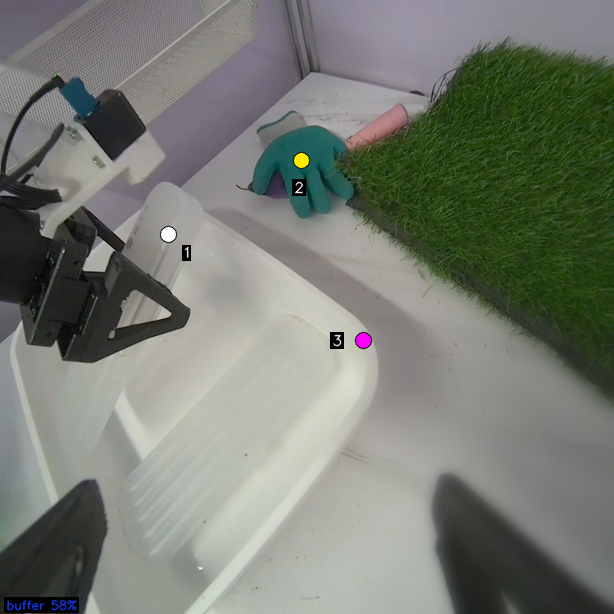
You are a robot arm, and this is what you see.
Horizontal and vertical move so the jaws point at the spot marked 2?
right by 0.047 m, up by 0.040 m
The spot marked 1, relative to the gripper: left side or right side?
left
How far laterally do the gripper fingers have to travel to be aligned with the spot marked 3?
right by 0.069 m
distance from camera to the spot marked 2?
about 0.447 m
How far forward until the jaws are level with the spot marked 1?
about 0.185 m
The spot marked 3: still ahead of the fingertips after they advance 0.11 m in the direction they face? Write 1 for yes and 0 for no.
1
